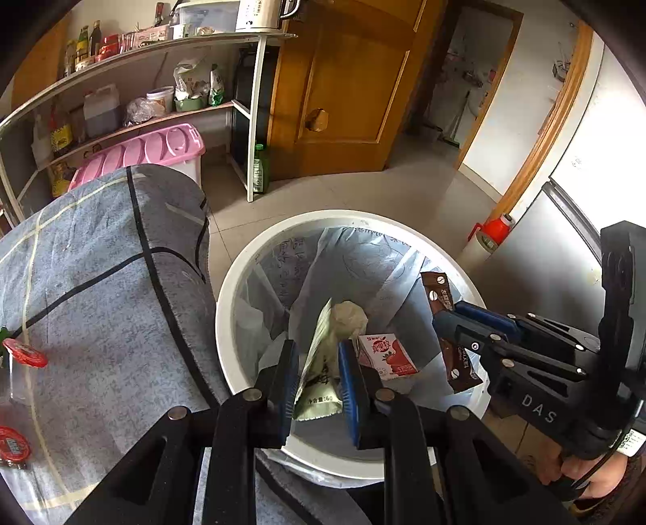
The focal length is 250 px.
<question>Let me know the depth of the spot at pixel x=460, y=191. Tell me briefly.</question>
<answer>It's about 1.660 meters away.</answer>
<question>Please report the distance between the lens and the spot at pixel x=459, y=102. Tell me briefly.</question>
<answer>The spot at pixel x=459, y=102 sits about 2.244 meters away.</answer>
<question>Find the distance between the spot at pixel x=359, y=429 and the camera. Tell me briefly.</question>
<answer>About 0.064 meters from the camera.</answer>
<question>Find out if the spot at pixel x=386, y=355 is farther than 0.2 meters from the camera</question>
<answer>Yes.</answer>
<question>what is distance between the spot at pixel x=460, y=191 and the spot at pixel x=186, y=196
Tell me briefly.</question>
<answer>That's roughly 1.968 meters.</answer>
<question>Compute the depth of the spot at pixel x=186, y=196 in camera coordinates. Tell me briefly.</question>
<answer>Estimated at 0.333 meters.</answer>
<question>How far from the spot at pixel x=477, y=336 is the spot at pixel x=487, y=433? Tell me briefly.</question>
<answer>My estimate is 0.083 meters.</answer>
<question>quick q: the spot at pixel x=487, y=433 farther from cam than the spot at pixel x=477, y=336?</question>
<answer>No.</answer>
